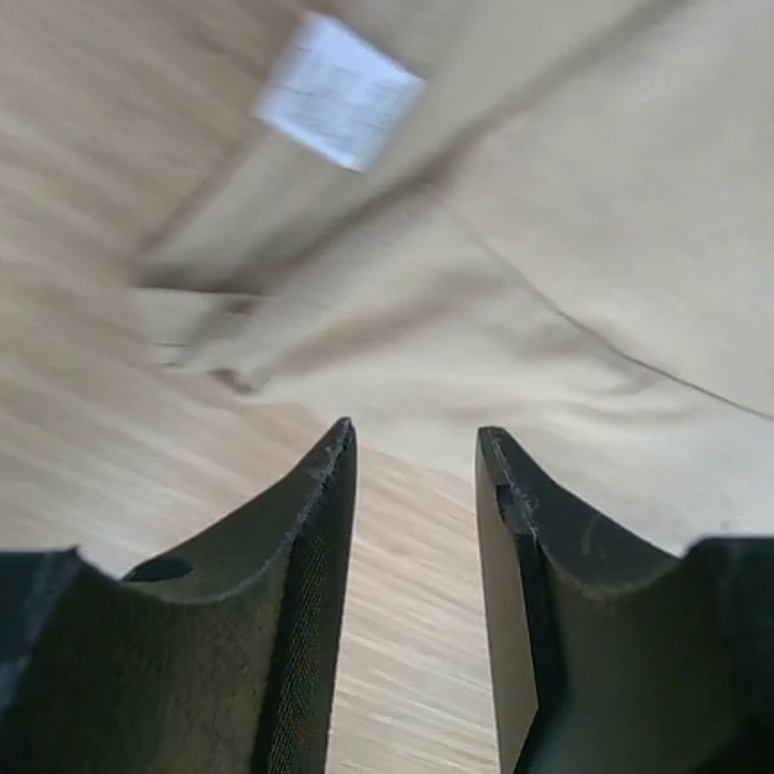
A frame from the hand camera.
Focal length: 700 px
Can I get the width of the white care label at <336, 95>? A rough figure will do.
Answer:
3 cm
